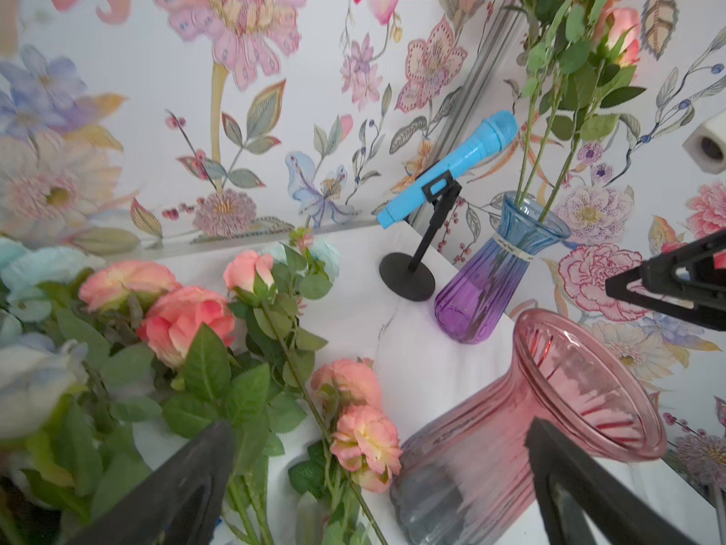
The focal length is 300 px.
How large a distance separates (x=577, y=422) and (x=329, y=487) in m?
0.198

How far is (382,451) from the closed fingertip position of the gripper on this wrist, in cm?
20.7

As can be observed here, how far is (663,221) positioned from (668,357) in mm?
218

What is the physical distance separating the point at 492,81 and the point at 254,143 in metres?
0.504

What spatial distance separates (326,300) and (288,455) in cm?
20.2

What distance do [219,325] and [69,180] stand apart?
8.85 inches

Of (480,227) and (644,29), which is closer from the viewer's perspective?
(644,29)

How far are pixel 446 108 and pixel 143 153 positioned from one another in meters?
0.555

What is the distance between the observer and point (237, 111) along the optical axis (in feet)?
1.269

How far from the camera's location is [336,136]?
1.658ft

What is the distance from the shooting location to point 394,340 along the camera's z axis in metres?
0.451

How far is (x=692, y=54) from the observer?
41.3 cm

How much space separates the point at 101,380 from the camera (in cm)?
24.9

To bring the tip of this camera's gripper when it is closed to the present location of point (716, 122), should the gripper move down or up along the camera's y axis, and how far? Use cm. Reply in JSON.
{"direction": "up", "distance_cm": 14.0}

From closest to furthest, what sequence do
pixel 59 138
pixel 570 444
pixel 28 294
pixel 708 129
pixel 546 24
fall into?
pixel 570 444 < pixel 708 129 < pixel 28 294 < pixel 59 138 < pixel 546 24

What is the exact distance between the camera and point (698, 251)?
152 millimetres

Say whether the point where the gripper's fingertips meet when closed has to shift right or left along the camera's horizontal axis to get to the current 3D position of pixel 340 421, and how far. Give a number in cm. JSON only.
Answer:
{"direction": "left", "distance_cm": 2.5}

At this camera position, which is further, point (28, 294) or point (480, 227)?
point (480, 227)

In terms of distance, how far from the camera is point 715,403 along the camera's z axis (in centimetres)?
46.4

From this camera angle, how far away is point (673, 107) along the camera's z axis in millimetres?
437

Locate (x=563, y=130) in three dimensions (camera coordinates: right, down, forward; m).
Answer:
(0.290, -0.192, 0.419)

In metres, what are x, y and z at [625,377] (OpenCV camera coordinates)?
(0.181, 0.068, 0.201)

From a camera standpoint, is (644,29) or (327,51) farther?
(644,29)

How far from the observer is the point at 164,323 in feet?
0.871

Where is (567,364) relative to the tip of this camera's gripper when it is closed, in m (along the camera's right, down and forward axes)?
(0.146, 0.016, 0.123)

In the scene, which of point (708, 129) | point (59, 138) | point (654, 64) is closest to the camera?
point (708, 129)

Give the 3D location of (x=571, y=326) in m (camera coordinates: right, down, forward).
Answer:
(0.155, 0.037, 0.217)
